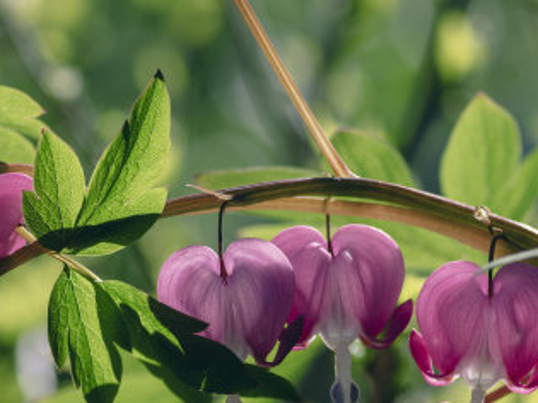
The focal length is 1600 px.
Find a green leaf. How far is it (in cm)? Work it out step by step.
Position in the image: (128, 178)
Endpoints: (98, 253), (163, 77)
Size in the image = sqrt((163 - 98)^2 + (253 - 77)^2) = 188 px
Physical size: about 2.9 cm
Distance from the camera = focal length * physical size / size in the image = 1600 * 2.9 / 188 = 24.7 cm
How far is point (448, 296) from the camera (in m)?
0.255
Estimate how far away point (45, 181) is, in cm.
24.4
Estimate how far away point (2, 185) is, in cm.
25.7
